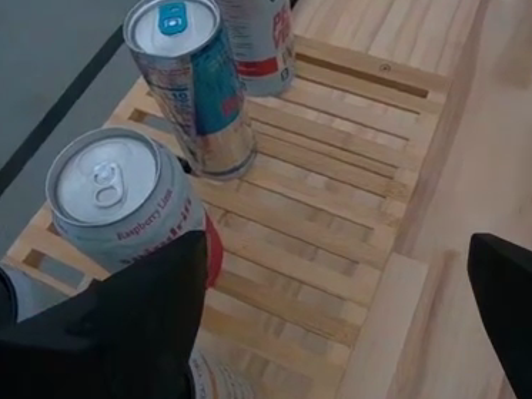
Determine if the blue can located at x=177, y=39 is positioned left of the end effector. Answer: yes
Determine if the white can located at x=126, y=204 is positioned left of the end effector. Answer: yes
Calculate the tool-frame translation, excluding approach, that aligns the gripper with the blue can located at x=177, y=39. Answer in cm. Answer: You'd move 7.7 centimetres left and 4.2 centimetres up.
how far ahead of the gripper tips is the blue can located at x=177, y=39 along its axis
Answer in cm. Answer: 14.8 centimetres along the approach axis.
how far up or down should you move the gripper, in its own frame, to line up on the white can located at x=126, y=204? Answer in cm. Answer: Shift 2.6 centimetres down.
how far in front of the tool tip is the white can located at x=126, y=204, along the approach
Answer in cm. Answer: Still 9.2 centimetres.
